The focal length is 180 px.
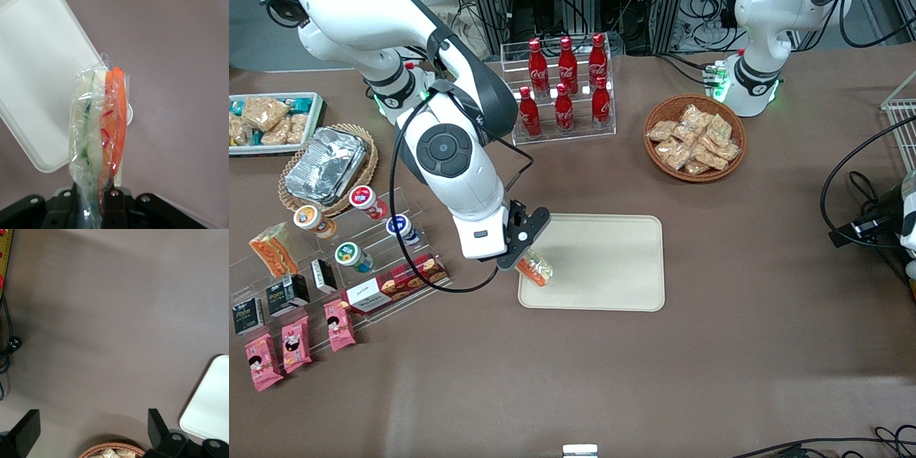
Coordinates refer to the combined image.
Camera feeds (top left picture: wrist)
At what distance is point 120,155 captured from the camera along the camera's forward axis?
145mm

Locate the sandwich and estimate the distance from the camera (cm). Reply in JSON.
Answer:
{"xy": [97, 129], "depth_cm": 14.3}

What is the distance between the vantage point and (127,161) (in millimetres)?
442

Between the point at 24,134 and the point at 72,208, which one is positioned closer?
the point at 72,208

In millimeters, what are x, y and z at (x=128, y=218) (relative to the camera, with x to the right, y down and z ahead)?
(7, 50, 87)

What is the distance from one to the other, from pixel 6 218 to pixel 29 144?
37.6 centimetres

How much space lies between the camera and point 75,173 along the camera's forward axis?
135 mm

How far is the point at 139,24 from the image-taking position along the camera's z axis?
0.412 m

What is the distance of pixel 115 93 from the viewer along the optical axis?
0.154 m

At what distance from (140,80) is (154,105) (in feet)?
0.222

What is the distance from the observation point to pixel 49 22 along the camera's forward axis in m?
0.407

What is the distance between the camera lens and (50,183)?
44.4 cm

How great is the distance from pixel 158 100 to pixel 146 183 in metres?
0.204

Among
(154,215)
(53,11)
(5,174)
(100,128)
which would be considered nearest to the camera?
(154,215)

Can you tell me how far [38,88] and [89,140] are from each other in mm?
331

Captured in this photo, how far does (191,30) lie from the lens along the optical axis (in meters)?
0.416

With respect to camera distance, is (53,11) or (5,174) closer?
(53,11)

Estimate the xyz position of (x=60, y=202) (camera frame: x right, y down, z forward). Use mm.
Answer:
(-30, 49, 100)
